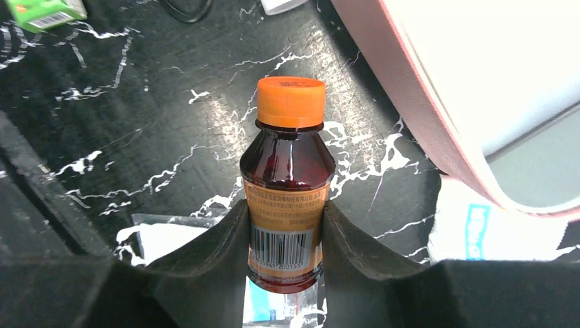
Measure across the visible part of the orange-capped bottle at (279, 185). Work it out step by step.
Actual size ≈ 3.6 cm
Endpoints: (244, 185), (329, 185)
Apparent size = 329 - 244 = 85 px
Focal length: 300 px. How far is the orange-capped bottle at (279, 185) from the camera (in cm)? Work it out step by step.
Depth = focal length × actual size / apparent size = 300 × 3.6 / 85 = 12.7 cm
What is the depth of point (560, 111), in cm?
20.8
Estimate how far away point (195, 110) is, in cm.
21.2
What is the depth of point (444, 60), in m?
0.197
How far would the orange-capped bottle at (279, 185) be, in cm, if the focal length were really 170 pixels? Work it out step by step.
Depth = focal length × actual size / apparent size = 170 × 3.6 / 85 = 7.2 cm
